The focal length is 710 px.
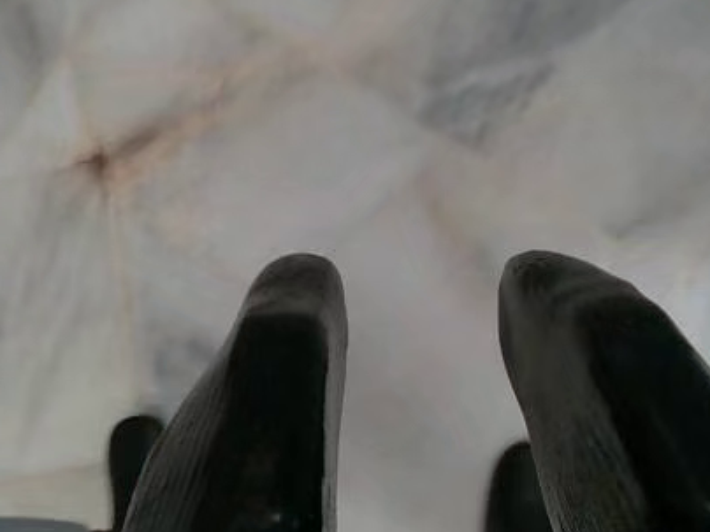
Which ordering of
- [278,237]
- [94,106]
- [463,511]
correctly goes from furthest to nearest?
1. [94,106]
2. [278,237]
3. [463,511]

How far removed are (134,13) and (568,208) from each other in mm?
533

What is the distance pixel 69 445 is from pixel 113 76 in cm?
40.6

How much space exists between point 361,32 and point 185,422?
0.728m

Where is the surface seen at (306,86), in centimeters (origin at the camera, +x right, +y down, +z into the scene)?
(-5.1, -19.0, 74.1)

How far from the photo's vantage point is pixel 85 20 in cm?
81.7

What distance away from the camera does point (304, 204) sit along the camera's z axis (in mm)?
716

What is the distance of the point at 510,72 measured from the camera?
2.312 feet

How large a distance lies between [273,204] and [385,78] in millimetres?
175

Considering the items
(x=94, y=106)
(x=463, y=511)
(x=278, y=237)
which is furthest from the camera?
(x=94, y=106)

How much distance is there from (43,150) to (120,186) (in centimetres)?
11.7

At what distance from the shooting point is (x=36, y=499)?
714 mm

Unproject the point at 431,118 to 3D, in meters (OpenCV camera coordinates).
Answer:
(0.076, -0.149, 0.711)

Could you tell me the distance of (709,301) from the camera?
2.092 ft

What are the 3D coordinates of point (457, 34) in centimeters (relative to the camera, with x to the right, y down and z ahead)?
(10.6, -23.9, 72.4)

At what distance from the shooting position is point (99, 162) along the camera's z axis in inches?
30.41

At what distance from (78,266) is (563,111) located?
0.525m

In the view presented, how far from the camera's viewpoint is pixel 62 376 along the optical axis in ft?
2.400

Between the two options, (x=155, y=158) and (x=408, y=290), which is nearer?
(x=408, y=290)

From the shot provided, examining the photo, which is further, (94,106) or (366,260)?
(94,106)

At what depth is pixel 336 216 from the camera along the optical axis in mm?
708

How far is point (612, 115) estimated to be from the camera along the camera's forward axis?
680 millimetres

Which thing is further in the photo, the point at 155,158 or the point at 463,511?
the point at 155,158
